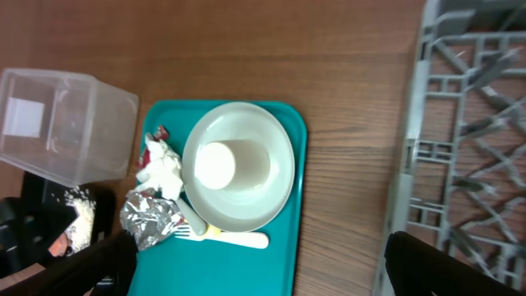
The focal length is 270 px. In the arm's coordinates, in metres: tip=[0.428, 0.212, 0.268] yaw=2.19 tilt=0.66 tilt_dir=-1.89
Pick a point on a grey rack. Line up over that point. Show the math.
Grey rack: at (481, 25)
Going straight down, the gripper lands at: (348, 192)
Offset right in the image ≈ 0.134 m
Offset up in the image ≈ 0.172 m
Image right, in the arm's axes = (cos(yaw), sin(yaw)) = (cos(2.19), sin(2.19)) = (-0.580, 0.814)
Image up, in the arm's axes = (-sin(yaw), cos(yaw)) = (-0.814, -0.580)
Move = offset right × image right + offset up × image up = 0.134 × (-0.580, 0.814) + 0.172 × (-0.814, -0.580) = (-0.218, 0.009) m
New position = tip + move = (0.428, 0.212) + (-0.218, 0.009) = (0.210, 0.221) m
Length of the move = √((-0.218)² + 0.009²) = 0.218 m
Lined up before the move (within 0.02 m)? 0.218 ≥ 0.02, so no
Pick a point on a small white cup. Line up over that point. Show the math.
Small white cup: at (233, 160)
Going straight down, the gripper lands at: (348, 192)
Offset right in the image ≈ -0.117 m
Offset up in the image ≈ 0.038 m
Image right, in the arm's axes = (cos(yaw), sin(yaw)) = (cos(2.19), sin(2.19)) = (-0.580, 0.814)
Image up, in the arm's axes = (-sin(yaw), cos(yaw)) = (-0.814, -0.580)
Move = offset right × image right + offset up × image up = -0.117 × (-0.580, 0.814) + 0.038 × (-0.814, -0.580) = (0.037, -0.117) m
New position = tip + move = (0.428, 0.212) + (0.037, -0.117) = (0.465, 0.095) m
Length of the move = √(0.037² + (-0.117)²) = 0.123 m
Lined up before the move (within 0.02 m)? 0.123 ≥ 0.02, so no
